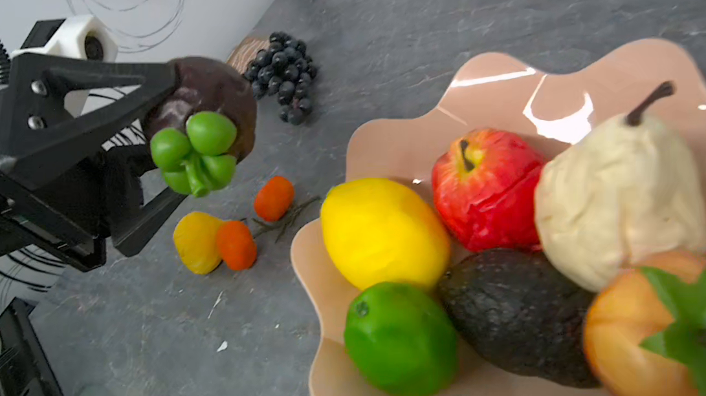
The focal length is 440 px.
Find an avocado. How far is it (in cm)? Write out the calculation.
Position in the image: (514, 304)
Edge pixels: (509, 370), (537, 254)
Apparent size = √((537 − 509)² + (370 − 254)²) = 119 px
True size ≈ 5.5 cm
Depth = focal length × true size / apparent size = 440 × 5.5 / 119 = 20.3 cm
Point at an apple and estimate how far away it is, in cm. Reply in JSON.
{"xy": [483, 181], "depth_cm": 23.6}
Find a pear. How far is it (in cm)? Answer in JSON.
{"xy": [617, 199], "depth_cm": 17.6}
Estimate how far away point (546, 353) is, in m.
0.195
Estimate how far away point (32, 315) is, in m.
0.601
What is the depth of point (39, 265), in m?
0.669
